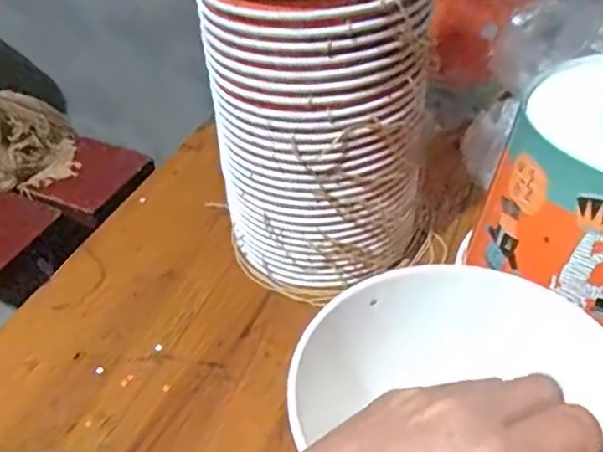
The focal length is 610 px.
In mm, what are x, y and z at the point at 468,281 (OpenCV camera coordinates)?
(95, 33, 350)

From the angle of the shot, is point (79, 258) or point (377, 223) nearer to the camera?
point (377, 223)

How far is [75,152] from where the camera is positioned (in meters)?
1.06

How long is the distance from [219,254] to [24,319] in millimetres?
180

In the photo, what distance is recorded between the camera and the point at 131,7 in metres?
1.42

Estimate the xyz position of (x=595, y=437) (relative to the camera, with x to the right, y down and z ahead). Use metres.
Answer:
(0.104, 0.076, 0.215)

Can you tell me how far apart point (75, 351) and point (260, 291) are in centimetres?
16.1

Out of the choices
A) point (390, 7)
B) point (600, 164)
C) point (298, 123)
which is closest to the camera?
point (600, 164)

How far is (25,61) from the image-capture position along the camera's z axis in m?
1.34

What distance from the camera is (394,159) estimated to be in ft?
1.52

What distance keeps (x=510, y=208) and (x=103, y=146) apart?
84.9cm

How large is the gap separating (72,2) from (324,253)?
109.3 centimetres

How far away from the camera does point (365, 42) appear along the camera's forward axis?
38.1 centimetres

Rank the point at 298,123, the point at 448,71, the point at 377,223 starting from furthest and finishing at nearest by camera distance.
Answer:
the point at 448,71 > the point at 377,223 > the point at 298,123

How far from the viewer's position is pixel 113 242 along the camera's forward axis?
579 mm

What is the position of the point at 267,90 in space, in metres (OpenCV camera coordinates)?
(-0.023, -0.088, 0.415)

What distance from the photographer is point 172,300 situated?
52.8cm

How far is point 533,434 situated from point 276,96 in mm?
276

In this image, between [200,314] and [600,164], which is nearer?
[600,164]

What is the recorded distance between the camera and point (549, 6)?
23.14 inches

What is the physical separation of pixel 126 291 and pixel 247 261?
0.11 meters

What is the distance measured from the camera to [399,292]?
1.160ft

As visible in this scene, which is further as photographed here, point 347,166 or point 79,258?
point 79,258
